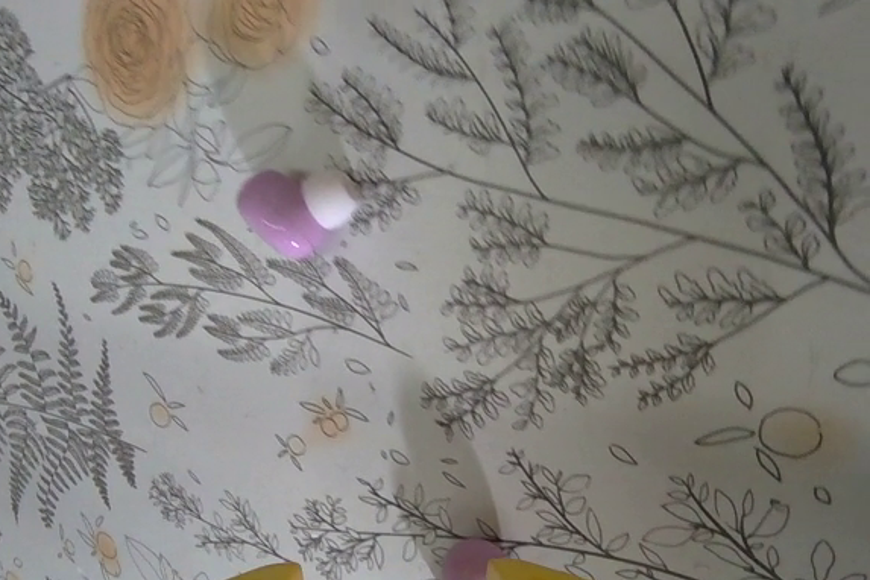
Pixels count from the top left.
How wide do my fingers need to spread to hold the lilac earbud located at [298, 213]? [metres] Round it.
0.02 m.
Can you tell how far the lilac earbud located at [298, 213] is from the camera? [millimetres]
125 mm.
